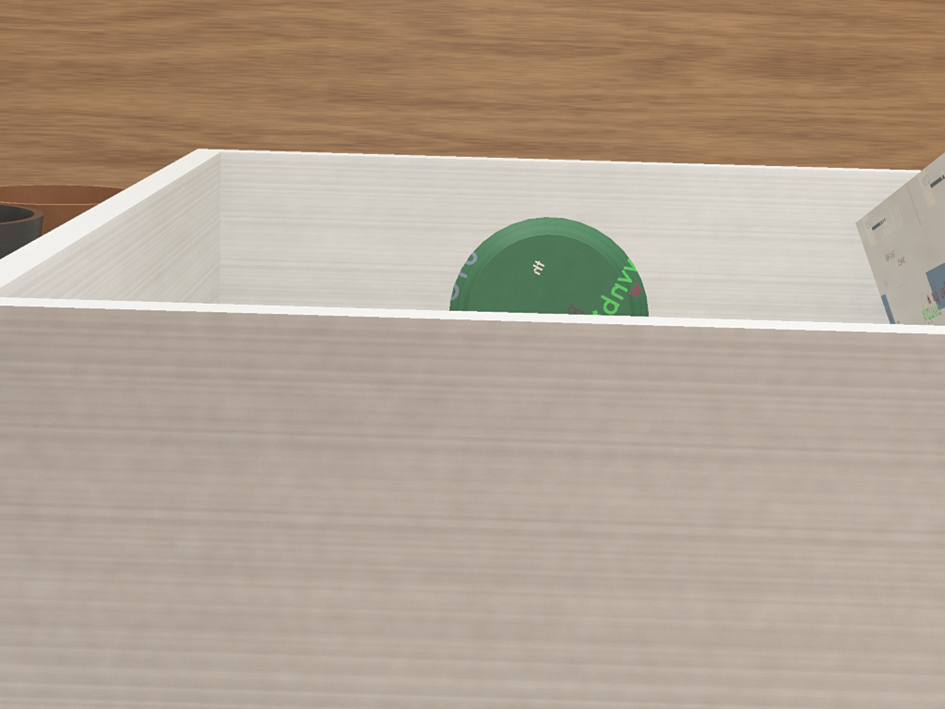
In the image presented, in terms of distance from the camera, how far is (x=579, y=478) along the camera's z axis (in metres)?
0.433

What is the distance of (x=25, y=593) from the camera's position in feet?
1.441

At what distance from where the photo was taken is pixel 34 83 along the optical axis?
1.148 meters

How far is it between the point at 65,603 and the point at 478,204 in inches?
15.79

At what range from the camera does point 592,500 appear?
1.424 ft

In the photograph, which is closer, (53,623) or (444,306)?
(53,623)

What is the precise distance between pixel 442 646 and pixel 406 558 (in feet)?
0.069

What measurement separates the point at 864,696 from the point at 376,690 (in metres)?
0.106

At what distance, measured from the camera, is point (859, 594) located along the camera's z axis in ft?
1.434

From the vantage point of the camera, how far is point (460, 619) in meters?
0.439

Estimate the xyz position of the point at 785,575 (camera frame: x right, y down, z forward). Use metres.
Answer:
(0.067, 0.047, 0.436)

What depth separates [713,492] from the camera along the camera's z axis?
17.06 inches

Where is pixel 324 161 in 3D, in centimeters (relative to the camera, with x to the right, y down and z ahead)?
(-5.9, -7.7, 81.1)

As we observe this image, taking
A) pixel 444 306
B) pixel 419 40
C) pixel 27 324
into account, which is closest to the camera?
pixel 27 324

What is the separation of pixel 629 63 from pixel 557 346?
777 millimetres

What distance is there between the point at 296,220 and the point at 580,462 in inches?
15.81

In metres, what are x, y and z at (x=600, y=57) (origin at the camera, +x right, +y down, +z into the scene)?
(0.074, -0.172, 1.180)

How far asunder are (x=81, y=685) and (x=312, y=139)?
75.4 cm

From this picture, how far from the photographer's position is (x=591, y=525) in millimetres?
435

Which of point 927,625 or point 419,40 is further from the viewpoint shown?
point 419,40

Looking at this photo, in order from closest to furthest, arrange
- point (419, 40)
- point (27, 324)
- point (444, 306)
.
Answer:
point (27, 324), point (444, 306), point (419, 40)

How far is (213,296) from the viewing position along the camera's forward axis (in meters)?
0.803
